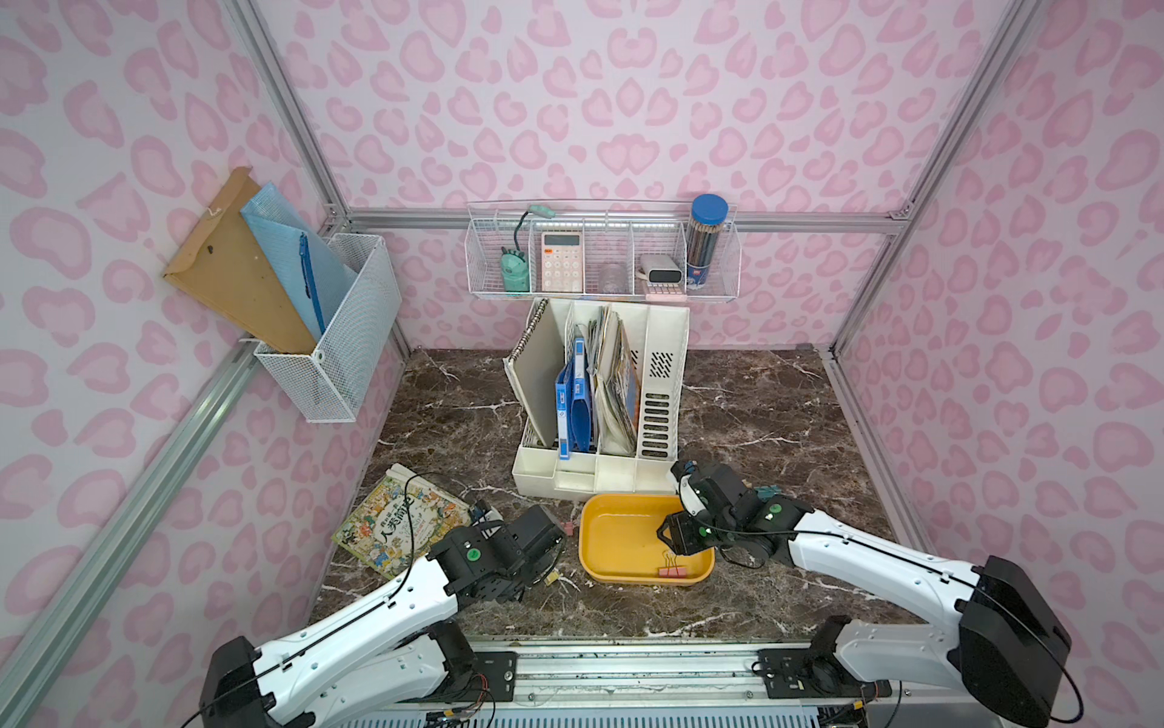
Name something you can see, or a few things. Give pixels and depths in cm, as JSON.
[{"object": "pink white calculator", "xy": [561, 260], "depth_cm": 96.8}, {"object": "grey spiral notebook", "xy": [533, 361], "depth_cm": 83.1}, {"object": "green desk lamp", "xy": [515, 268], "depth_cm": 92.4}, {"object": "white digital clock", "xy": [659, 271], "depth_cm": 90.1}, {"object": "clear glass jar", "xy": [612, 278], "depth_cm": 97.2}]
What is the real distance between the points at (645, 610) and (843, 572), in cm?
39.7
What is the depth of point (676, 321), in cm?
95.1
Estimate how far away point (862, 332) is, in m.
1.182
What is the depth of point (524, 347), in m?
0.853
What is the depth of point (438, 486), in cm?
96.4
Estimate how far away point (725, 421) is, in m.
1.084
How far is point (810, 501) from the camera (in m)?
0.951
